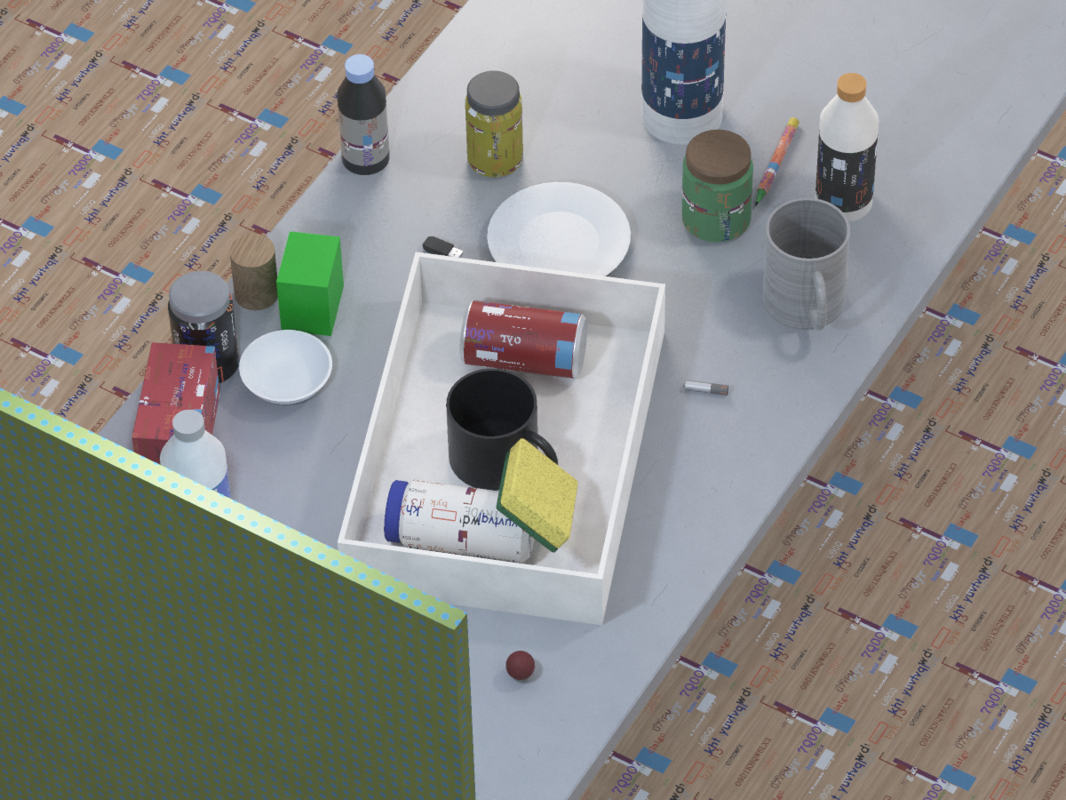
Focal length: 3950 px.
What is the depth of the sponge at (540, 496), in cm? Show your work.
Actual size ≈ 8.4 cm
Opposite edges: (503, 468), (571, 521)
Size in the image = sqrt((571 - 503)^2 + (521 - 468)^2) = 86 px
Depth = focal length * actual size / size in the image = 3950 * 8.4 / 86 = 385.8 cm
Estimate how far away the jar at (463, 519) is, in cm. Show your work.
Actual size ≈ 13.5 cm
Opposite edges: (385, 509), (521, 528)
Size in the image = sqrt((521 - 385)^2 + (528 - 509)^2) = 137 px
Depth = focal length * actual size / size in the image = 3950 * 13.5 / 137 = 389.2 cm
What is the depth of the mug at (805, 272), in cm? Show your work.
Actual size ≈ 13.6 cm
Opposite edges: (802, 329), (809, 198)
Size in the image = sqrt((809 - 802)^2 + (329 - 198)^2) = 131 px
Depth = focal length * actual size / size in the image = 3950 * 13.6 / 131 = 410.1 cm
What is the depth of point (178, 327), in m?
3.980
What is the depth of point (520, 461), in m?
3.849
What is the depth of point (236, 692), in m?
3.509
